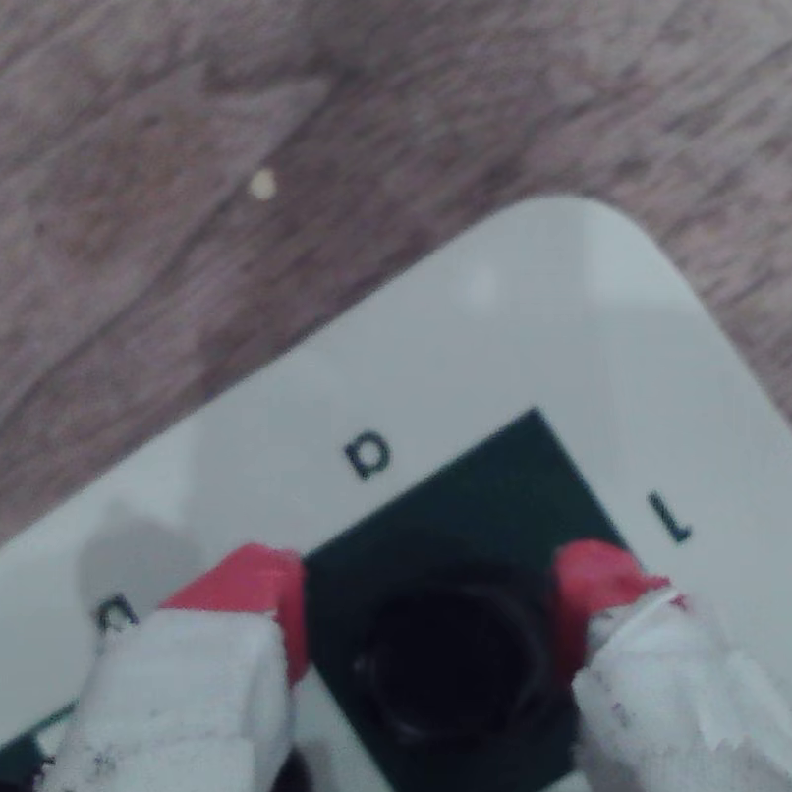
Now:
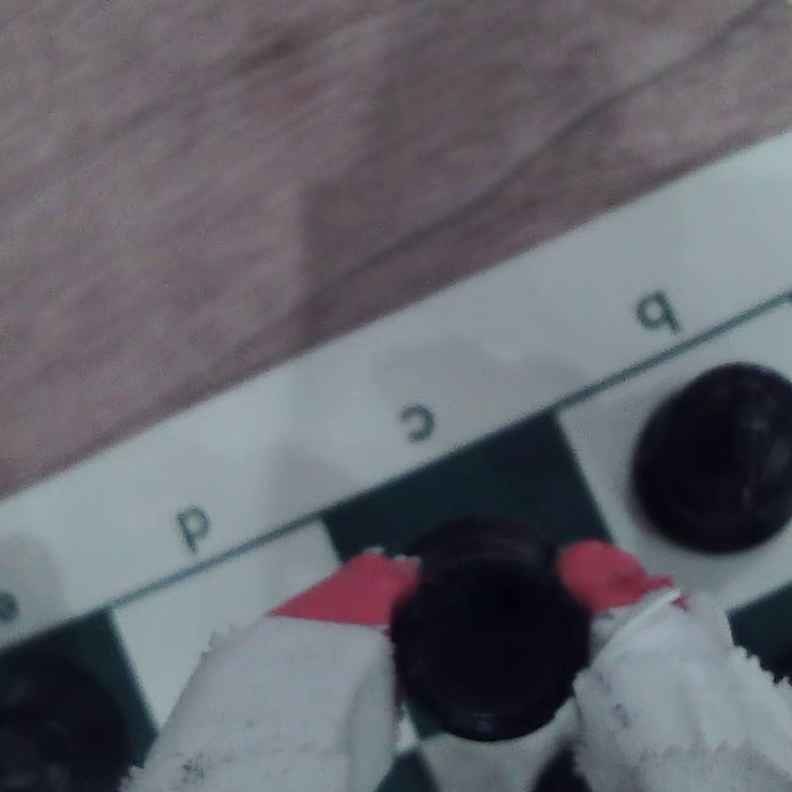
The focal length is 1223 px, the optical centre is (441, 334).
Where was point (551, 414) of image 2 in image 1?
[32, 736]
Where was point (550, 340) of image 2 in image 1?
[19, 655]
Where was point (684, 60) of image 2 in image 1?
[135, 300]
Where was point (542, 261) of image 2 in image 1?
[2, 566]
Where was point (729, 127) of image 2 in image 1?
[187, 378]
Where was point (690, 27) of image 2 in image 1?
[142, 255]
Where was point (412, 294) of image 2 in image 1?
out of view
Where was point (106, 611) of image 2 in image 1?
out of view
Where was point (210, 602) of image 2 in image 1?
out of view
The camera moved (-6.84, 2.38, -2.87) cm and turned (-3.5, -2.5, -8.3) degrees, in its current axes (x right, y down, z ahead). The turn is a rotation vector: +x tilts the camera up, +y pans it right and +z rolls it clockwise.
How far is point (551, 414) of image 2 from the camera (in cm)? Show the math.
Same point in image 1: (32, 736)
Lens distortion: too large to triangulate
Depth by eye ≈ 17.4 cm
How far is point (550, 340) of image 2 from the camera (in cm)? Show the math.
Same point in image 1: (19, 655)
Lens distortion: too large to triangulate
Depth by eye ≈ 17.6 cm
